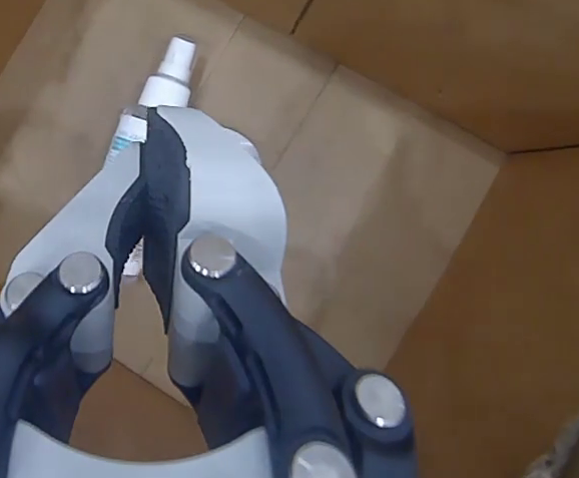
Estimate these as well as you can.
From the camera's viewpoint, the closer of the point at column 290, row 124 and the spray bottle at column 172, row 82 is the spray bottle at column 172, row 82.
The distance from the camera to the box at column 431, row 37 is 8 in.
Out of the point at column 427, row 304 and the point at column 44, row 308, closest to the camera is the point at column 44, row 308.
